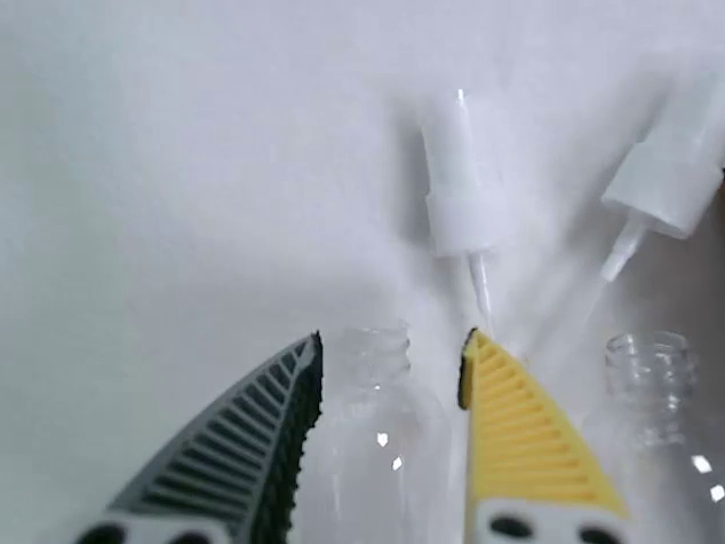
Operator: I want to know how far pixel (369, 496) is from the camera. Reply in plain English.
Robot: From where the picture was taken, pixel (369, 496) is about 15.8 centimetres away.
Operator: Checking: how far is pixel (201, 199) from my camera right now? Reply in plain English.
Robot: The depth of pixel (201, 199) is 14.4 centimetres.
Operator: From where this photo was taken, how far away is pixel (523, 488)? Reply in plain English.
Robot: Pixel (523, 488) has a depth from the camera of 8.4 centimetres.
